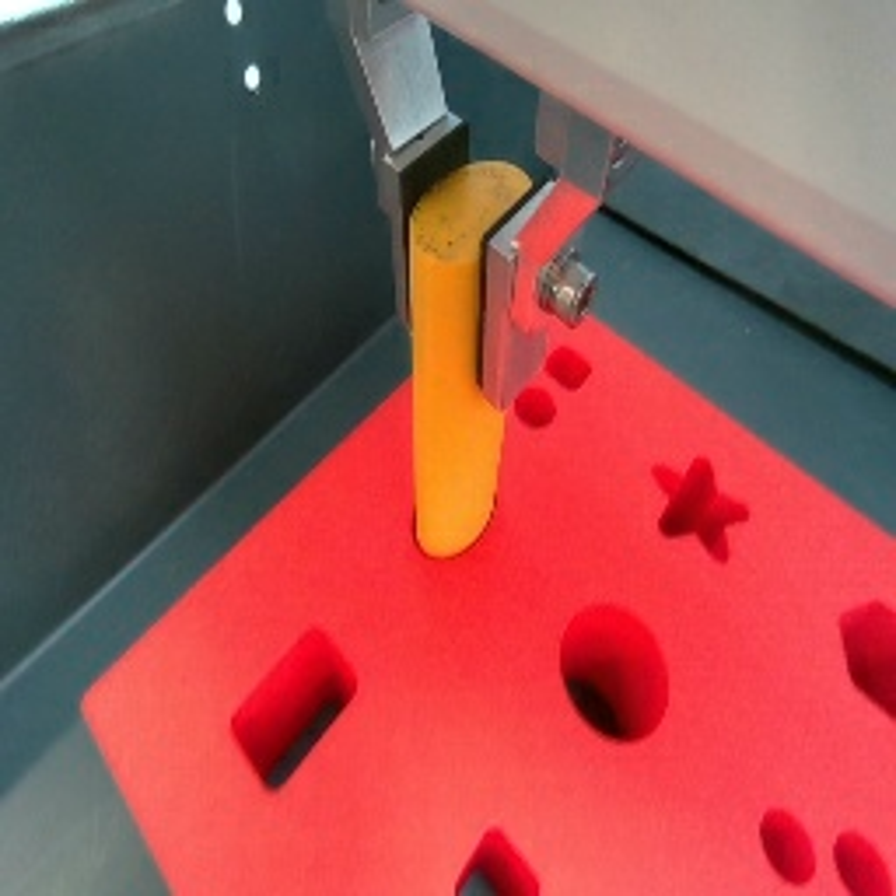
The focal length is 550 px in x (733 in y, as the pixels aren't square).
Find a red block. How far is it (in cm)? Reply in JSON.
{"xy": [386, 670], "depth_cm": 17.2}
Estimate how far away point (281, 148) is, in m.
0.25
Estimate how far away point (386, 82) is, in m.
0.12
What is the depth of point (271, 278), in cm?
26.1
